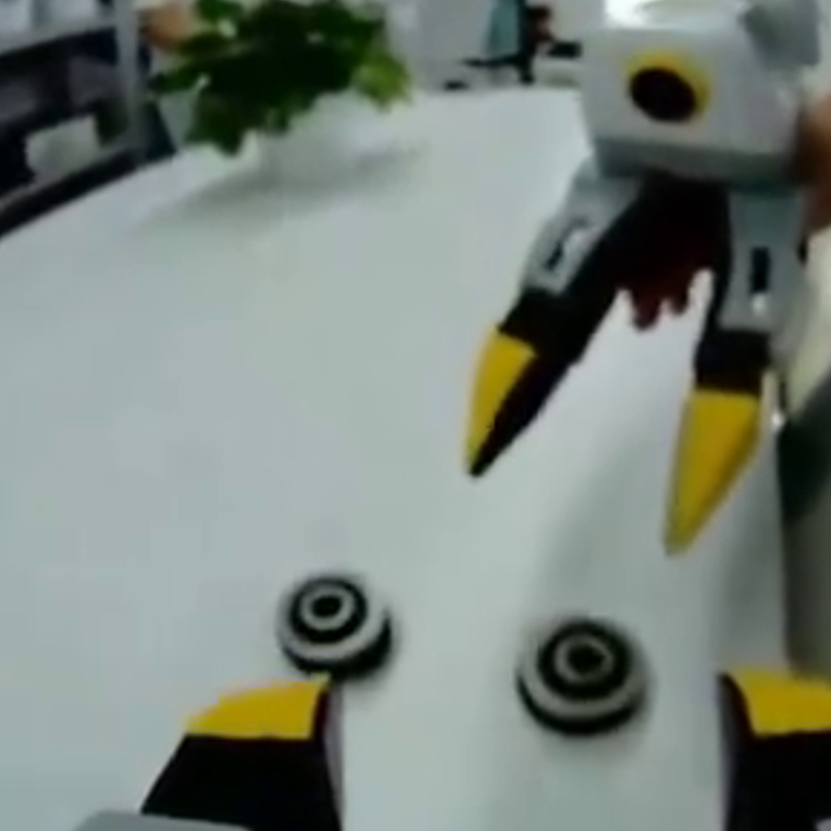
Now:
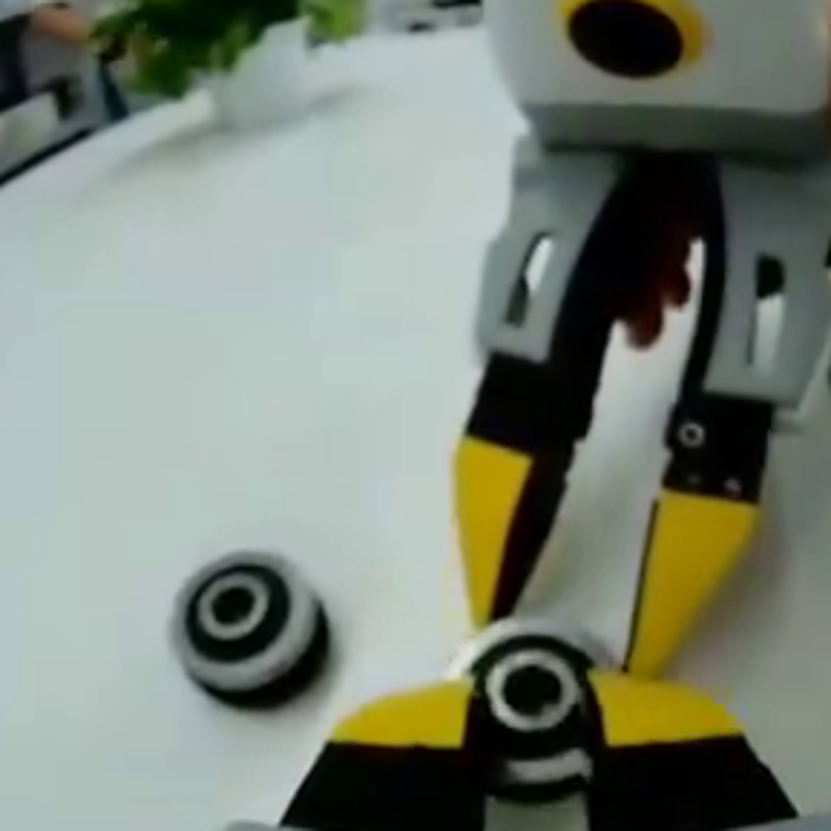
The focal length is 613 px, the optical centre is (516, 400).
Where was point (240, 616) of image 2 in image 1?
[330, 614]
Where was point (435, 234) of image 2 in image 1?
[471, 320]
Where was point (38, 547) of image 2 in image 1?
[144, 557]
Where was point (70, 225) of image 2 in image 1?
[133, 268]
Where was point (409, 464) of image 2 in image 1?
[450, 513]
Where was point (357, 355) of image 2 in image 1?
[409, 424]
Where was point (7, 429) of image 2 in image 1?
[100, 456]
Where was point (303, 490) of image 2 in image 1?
[369, 527]
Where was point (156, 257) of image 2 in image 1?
[224, 314]
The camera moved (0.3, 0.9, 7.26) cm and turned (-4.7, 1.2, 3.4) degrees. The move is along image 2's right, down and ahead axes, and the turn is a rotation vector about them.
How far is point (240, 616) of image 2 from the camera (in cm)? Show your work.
Same point in image 1: (330, 614)
Lens distortion: too large to triangulate
Depth by eye ≈ 13.8 cm
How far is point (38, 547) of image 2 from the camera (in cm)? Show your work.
Same point in image 1: (144, 557)
Lens distortion: too large to triangulate
Depth by eye ≈ 17.5 cm
